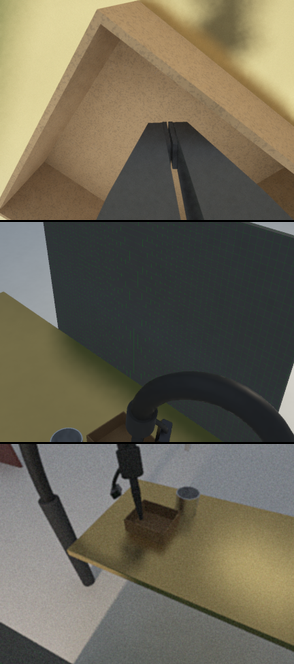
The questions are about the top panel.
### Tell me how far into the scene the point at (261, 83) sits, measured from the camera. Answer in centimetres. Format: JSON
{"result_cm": 12.9}

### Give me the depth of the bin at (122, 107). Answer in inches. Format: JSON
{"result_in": 6.1}

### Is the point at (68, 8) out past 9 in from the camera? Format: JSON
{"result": false}

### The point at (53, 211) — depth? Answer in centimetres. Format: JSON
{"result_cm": 17.6}

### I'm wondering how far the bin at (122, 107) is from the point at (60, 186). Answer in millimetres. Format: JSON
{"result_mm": 96}

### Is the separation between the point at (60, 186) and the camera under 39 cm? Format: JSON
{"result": true}

